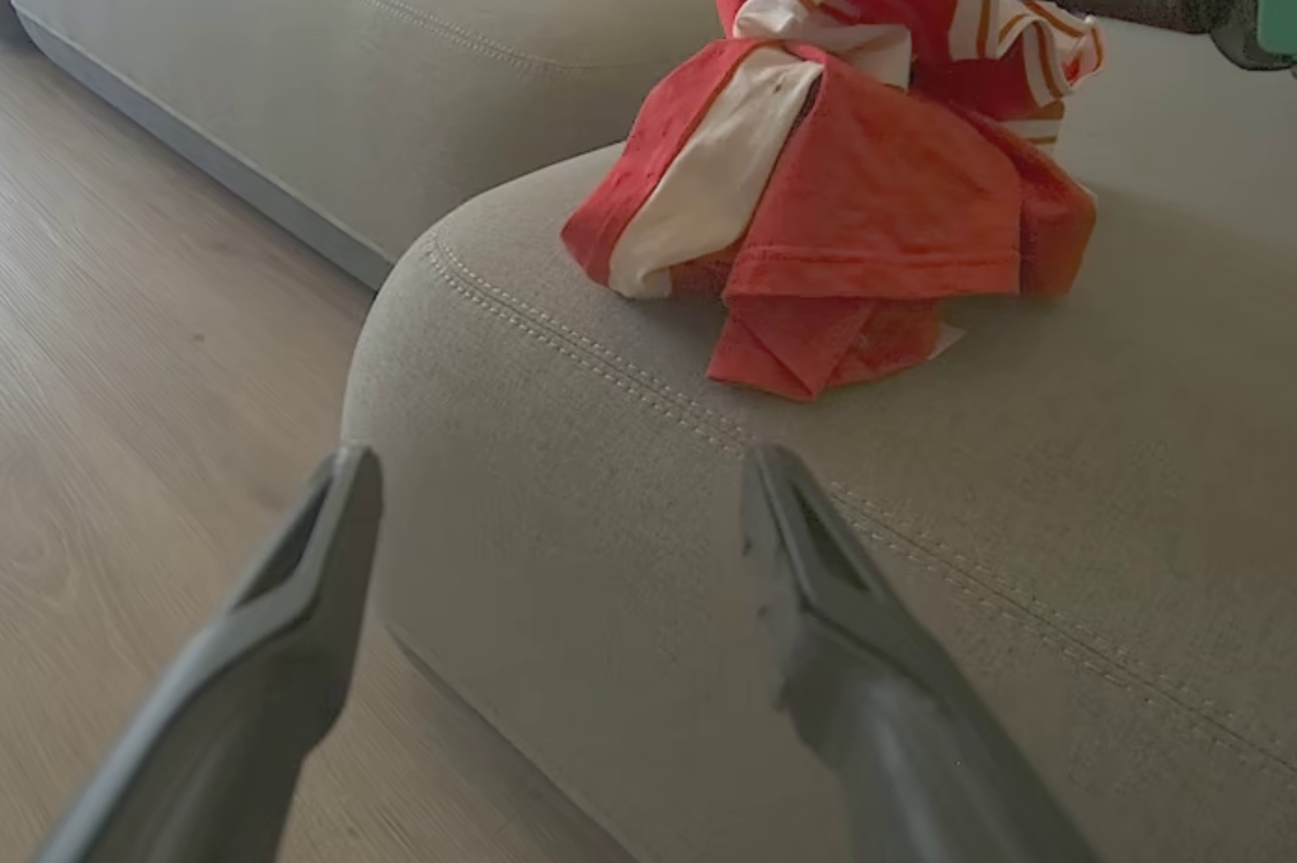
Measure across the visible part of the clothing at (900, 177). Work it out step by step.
True span ≈ 18.6 cm
Edge pixels: (679, 65), (1078, 268)
Apparent span = sqrt((1078 - 679)^2 + (268 - 65)^2) = 448 px
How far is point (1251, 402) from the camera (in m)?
0.368
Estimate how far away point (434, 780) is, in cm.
57.6
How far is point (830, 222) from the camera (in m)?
0.334
